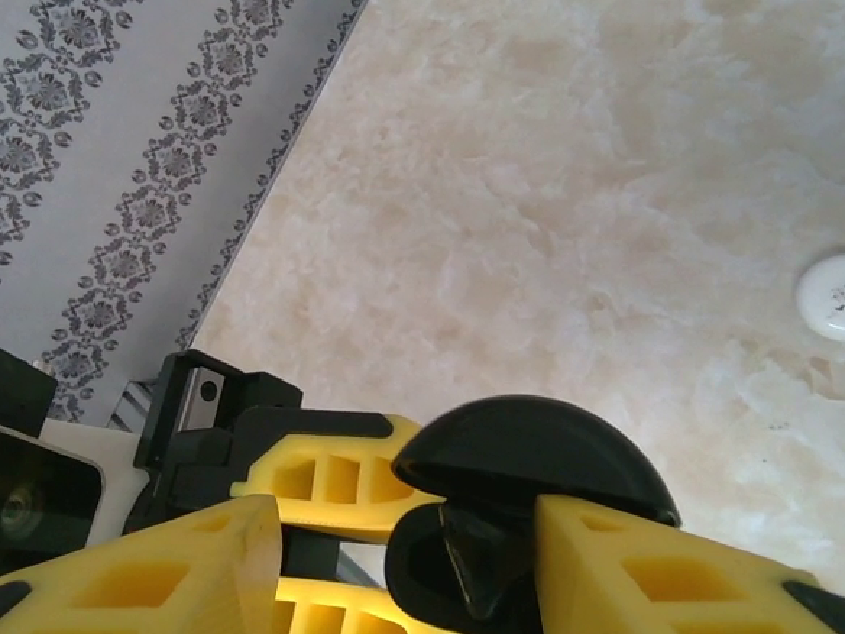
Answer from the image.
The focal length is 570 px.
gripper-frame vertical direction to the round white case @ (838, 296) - Down
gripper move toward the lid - Right 19 mm, up 12 mm, forward 3 mm
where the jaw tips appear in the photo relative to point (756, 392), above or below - Below
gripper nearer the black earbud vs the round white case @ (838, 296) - The black earbud
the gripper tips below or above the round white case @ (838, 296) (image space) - Below
